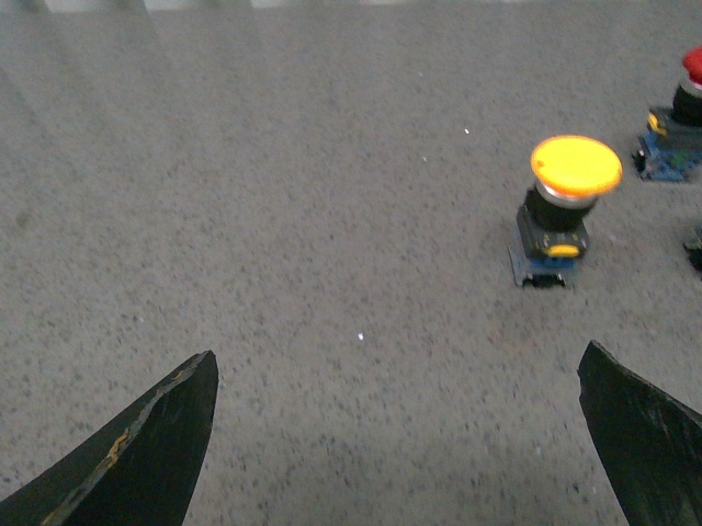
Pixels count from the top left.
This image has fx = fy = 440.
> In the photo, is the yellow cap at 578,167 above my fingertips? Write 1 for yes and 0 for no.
1.
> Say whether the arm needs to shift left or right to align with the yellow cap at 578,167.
It's right for the yellow cap at 578,167.
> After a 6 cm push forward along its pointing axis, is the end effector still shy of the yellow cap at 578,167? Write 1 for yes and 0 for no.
1
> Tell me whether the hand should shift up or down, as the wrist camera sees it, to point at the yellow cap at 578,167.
Up in the wrist-cam view.
